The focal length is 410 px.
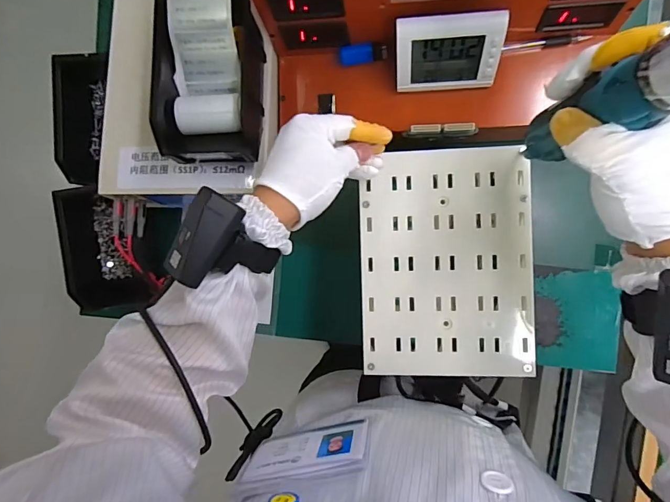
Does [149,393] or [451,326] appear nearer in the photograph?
[149,393]

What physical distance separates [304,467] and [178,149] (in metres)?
0.36

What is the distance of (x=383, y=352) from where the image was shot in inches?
17.14

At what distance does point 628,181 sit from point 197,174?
17.12 inches

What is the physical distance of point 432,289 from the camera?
0.43m

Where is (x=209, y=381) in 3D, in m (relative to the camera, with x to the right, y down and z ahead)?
(-0.103, 0.108, 0.344)

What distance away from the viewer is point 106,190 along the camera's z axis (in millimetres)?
523

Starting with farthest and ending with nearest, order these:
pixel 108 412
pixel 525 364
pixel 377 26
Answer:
pixel 377 26, pixel 525 364, pixel 108 412

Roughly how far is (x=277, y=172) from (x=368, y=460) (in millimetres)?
229

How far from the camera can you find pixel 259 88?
495 mm

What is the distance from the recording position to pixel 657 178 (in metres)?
0.23

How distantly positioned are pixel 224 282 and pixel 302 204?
89 mm

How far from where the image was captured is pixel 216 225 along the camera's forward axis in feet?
0.99

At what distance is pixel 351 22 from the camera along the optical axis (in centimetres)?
45.6

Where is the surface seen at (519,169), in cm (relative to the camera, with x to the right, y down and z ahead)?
(18.9, -8.3, 41.6)

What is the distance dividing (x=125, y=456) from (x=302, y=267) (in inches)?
14.22

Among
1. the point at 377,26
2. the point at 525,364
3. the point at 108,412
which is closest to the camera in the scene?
the point at 108,412

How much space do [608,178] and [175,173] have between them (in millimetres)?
446

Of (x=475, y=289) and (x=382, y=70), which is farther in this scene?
(x=382, y=70)

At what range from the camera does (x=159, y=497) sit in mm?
257

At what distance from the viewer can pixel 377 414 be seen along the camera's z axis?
13.99 inches

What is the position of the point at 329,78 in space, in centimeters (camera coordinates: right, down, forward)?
(-0.7, -22.2, 53.0)
